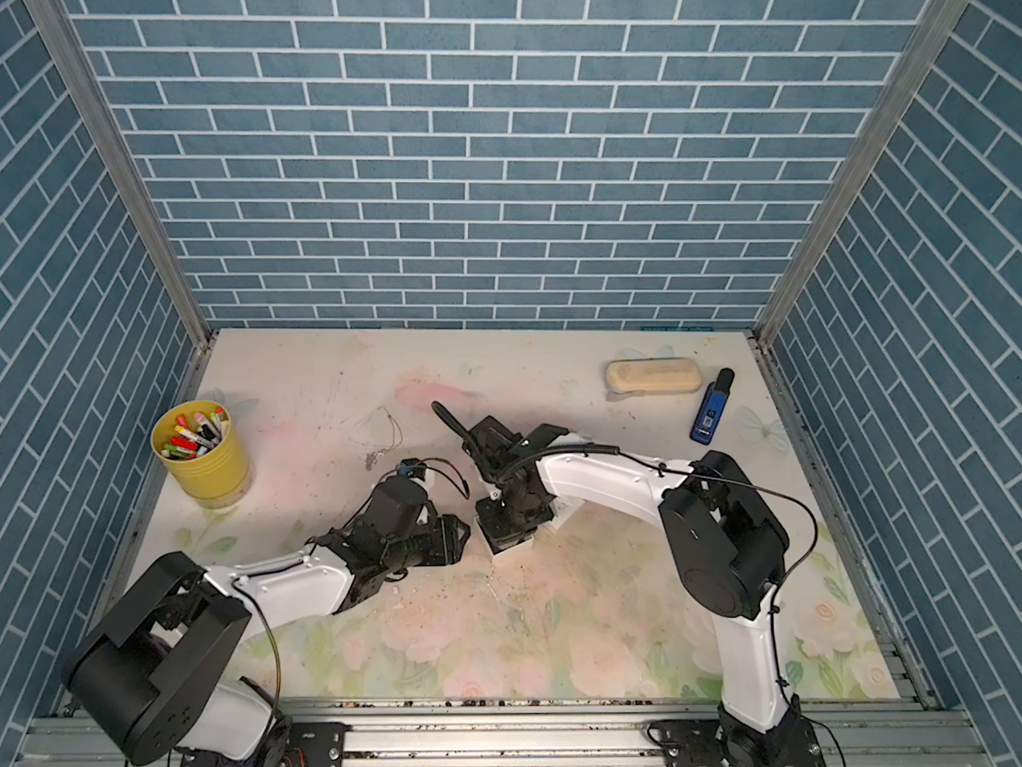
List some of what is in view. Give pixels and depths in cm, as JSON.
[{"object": "silver necklace", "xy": [370, 460], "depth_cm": 103.6}, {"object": "aluminium base rail", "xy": [380, 760], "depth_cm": 76.0}, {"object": "yellow cup", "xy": [219, 476], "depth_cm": 89.5}]
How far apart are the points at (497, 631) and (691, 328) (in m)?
0.784
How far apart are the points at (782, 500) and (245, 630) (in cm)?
47.7
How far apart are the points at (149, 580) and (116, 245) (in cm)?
71.0
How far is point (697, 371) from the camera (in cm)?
112.7
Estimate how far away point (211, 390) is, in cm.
114.2
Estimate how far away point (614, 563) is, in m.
0.925
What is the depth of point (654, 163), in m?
0.984
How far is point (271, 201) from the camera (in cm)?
103.2
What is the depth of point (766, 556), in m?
0.547
